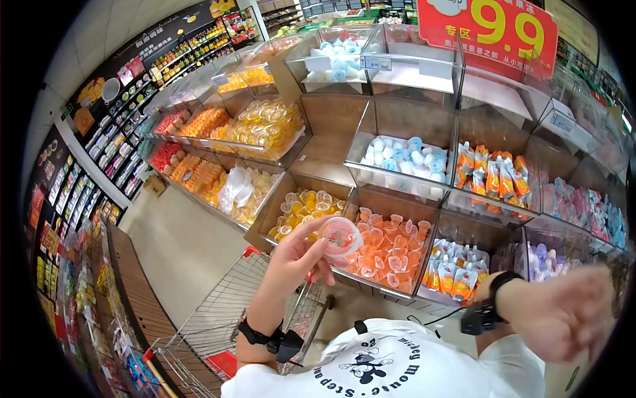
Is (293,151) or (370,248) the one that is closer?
(370,248)

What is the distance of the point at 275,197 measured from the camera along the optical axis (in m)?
0.811

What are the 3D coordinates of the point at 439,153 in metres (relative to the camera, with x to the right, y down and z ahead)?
(0.365, -0.137, 0.615)

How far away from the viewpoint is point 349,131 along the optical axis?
33.13 inches

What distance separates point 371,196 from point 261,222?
1.511 ft

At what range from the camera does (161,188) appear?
2.352 meters

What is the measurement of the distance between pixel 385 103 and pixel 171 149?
1.757m

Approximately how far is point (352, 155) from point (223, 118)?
2.878 feet

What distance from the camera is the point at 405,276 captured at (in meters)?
0.608

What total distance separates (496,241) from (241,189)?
112.6 centimetres

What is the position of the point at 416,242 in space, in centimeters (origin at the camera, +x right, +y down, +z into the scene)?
(29.0, 16.9, 64.9)

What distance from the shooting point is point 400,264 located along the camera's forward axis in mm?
620

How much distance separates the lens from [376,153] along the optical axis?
672mm

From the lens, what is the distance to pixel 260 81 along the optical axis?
0.777 m

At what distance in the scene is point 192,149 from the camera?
137.5 centimetres

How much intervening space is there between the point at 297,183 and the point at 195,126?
2.609 feet

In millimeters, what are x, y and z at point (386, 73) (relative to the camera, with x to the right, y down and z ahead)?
(199, -439, 636)

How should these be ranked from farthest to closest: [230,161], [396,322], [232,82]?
[230,161] → [232,82] → [396,322]

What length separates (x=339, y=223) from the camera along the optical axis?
0.776 ft

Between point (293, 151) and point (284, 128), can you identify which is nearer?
point (284, 128)

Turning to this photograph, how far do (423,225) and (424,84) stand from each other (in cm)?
49.0

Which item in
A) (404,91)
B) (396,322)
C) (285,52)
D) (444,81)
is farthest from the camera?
(404,91)
